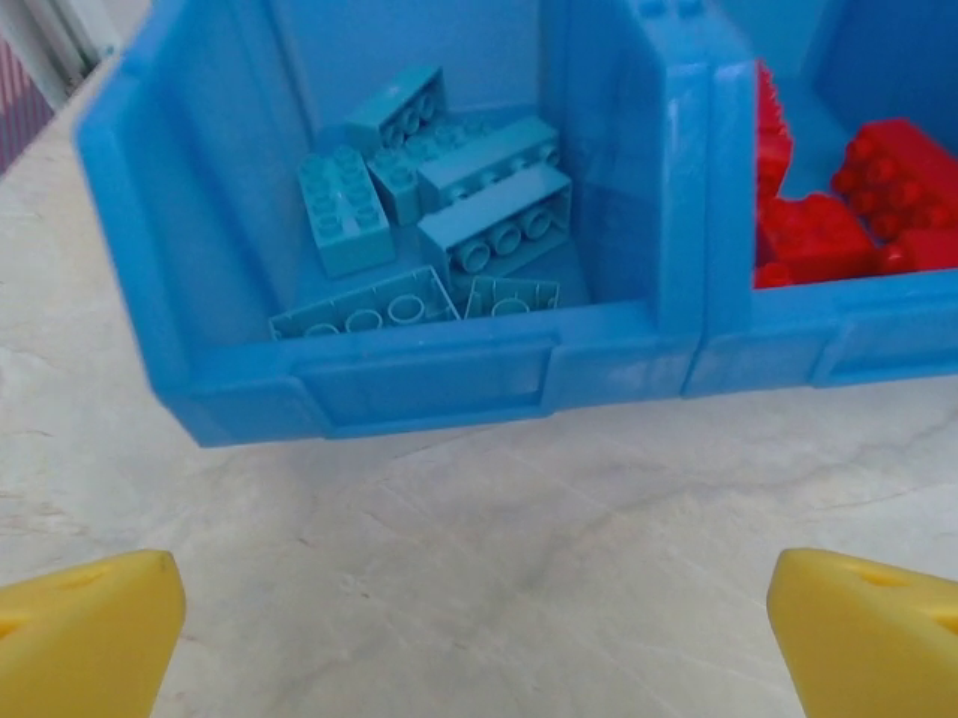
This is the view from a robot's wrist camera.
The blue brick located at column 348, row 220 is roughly 1.2 in across.
